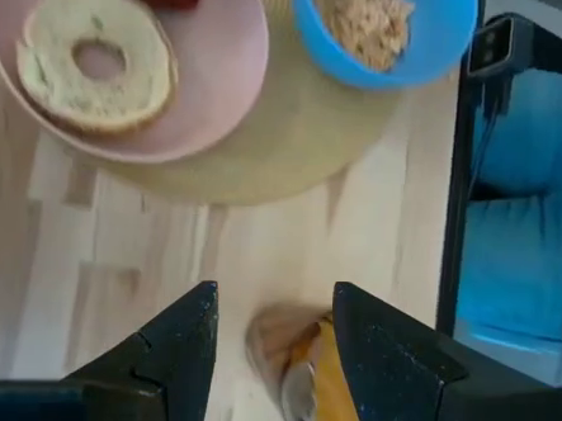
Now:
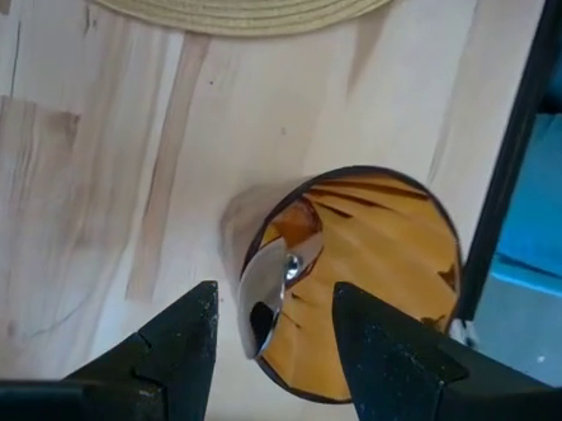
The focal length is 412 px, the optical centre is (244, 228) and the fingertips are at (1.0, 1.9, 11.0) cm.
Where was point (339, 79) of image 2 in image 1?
[319, 223]
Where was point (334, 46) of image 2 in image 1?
[313, 201]
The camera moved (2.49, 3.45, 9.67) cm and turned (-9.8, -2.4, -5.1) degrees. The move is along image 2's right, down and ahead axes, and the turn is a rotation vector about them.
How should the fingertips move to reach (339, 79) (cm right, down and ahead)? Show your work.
Same point in image 1: (319, 223)
Lens distortion: small
With the camera's turn undone = (319, 223) rotated by (9.8, 2.4, 5.1) degrees = (342, 159)
Disparity in y = 159 - 79 = 80 px
Pixels from centre = 159 - 228 = -69 px
Depth = (focal length * move down - pixels from centre * move ahead) / disparity = (412 * 3.45 - (-69) * 9.67) / 80 = (1421.4 - (-667.23)) / 80 = 2088.63 / 80 = 26.1 cm
Right of the camera = (x - centre x) * depth / focal length = (339 - 244) * 26.1 / 412 = 6.0 cm
Down from the camera = (y - centre y) * depth / focal length = (79 - 228) * 26.1 / 412 = -9.4 cm
Offset = (right, down, depth) - fingertips = (6.0, -9.4, 26.1) - (1.0, 1.9, 11.0) = (5.0, -11.3, 15.1) cm
Between the fingers? no
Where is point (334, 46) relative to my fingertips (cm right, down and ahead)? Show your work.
Same point in image 1: (313, 201)
Lens distortion: small
With the camera's turn undone = (313, 201) rotated by (9.8, 2.4, 5.1) degrees = (338, 136)
Disparity in y = 136 - 46 = 90 px
Pixels from centre = 136 - 228 = -92 px
Depth = (focal length * move down - pixels from centre * move ahead) / disparity = (412 * 3.45 - (-92) * 9.67) / 90 = (1421.4 - (-889.64)) / 90 = 2311.04 / 90 = 25.7 cm
Right of the camera ~ 5.7 cm
Down from the camera ~ -11.5 cm
Offset = (right, down, depth) - fingertips = (5.7, -11.5, 25.7) - (1.0, 1.9, 11.0) = (4.7, -13.4, 14.7) cm
Between the fingers? no
